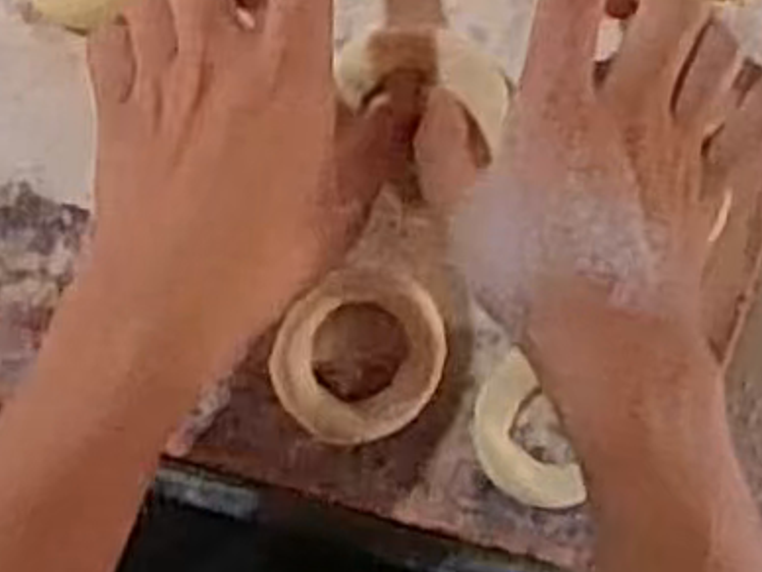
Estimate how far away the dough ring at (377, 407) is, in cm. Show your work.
Endpoints: (268, 356), (446, 356)
Physical size: about 6.6 cm
Apparent size = 446 - 268 = 178 px
Focal length: about 1400 px
Depth = focal length * physical size / apparent size = 1400 * 6.6 / 178 = 51.9 cm
